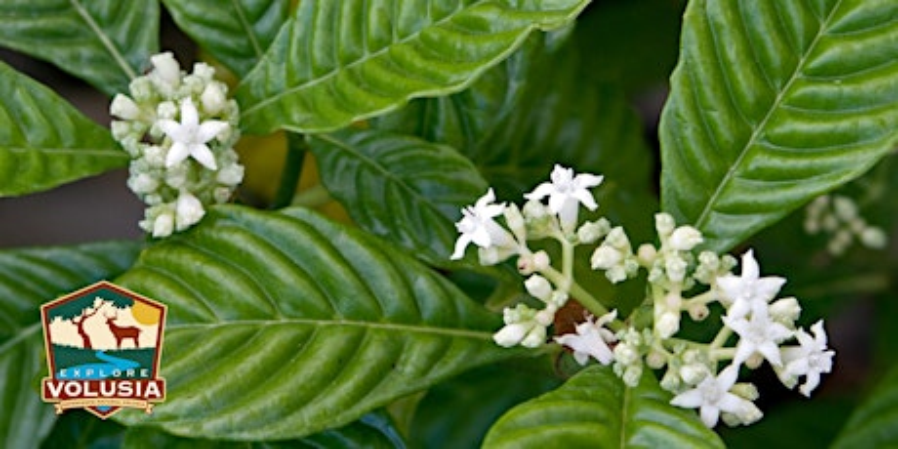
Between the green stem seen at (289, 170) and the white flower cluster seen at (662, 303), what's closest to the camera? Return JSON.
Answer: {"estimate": "white flower cluster"}
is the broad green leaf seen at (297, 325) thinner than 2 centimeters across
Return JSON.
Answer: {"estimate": false}
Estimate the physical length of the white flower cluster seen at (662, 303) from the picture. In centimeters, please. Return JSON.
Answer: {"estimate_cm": 6.8}
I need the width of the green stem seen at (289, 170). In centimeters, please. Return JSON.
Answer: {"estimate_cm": 0.4}
